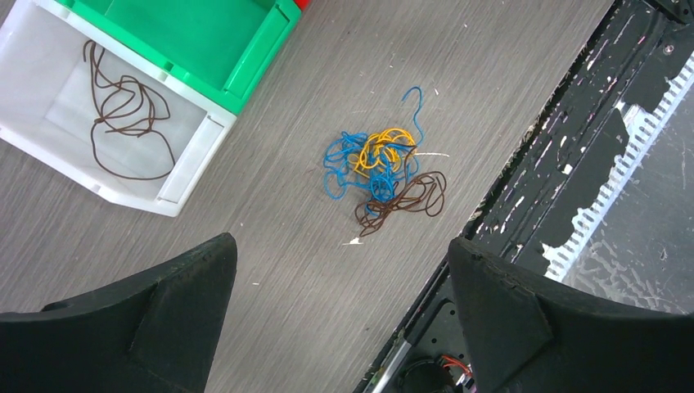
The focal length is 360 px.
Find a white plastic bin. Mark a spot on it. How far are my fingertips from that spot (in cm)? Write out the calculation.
Where the fingertips would meet: pixel (340, 241), depth ~ 14.9 cm
White plastic bin: pixel (47, 106), depth ~ 35.7 cm
Ahead = object depth - fingertip depth = 35.7 - 14.9 = 20.8 cm
Right of the fingertips ~ -30.3 cm
Down from the fingertips ~ -11.2 cm
Total distance = sqrt(ahead**2 + right**2 + down**2) = sqrt(20.8**2 + (-30.3)**2 + (-11.2)**2) = 38.4 cm
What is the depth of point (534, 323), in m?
0.080
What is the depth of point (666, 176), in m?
0.424
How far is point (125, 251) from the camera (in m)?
0.384
